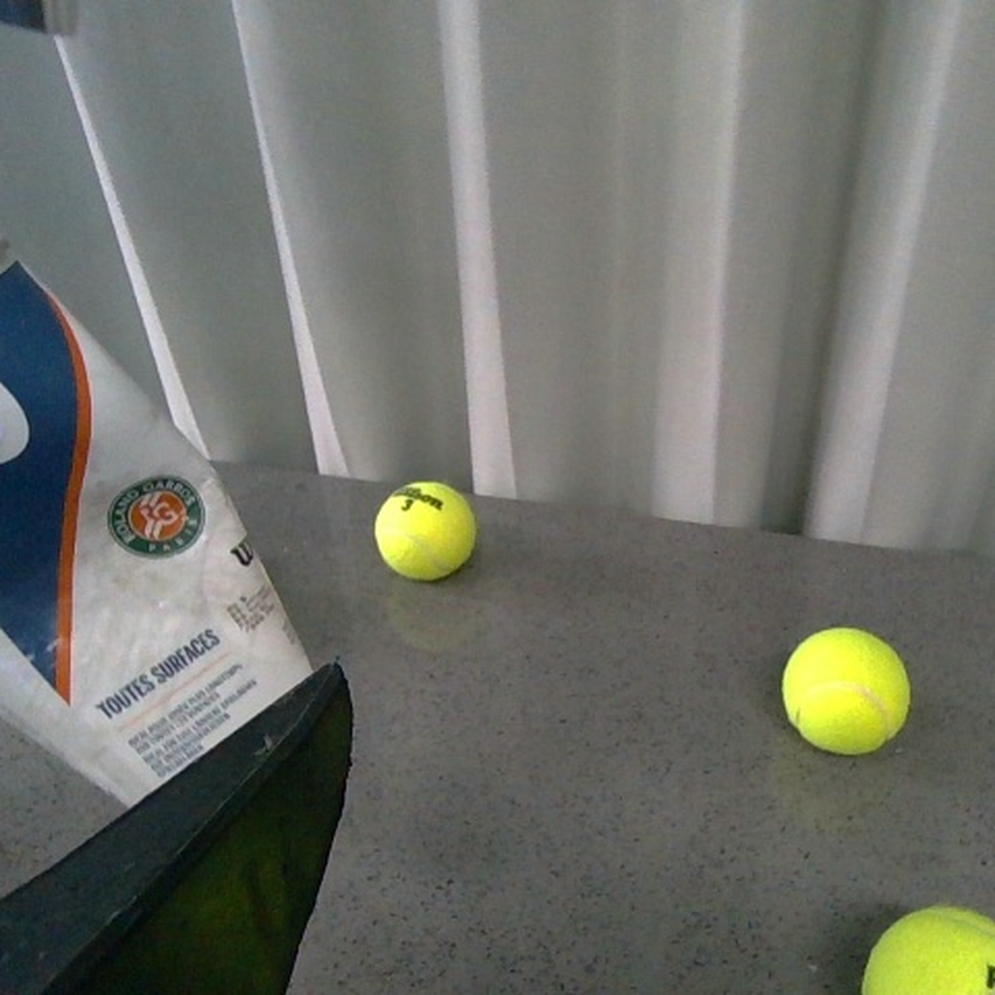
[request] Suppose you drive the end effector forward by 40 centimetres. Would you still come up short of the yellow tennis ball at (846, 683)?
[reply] no
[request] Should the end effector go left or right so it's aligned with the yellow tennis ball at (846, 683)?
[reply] right
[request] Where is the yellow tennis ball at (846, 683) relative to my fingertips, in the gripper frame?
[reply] right 11.2 centimetres, down 22.5 centimetres, forward 25.1 centimetres
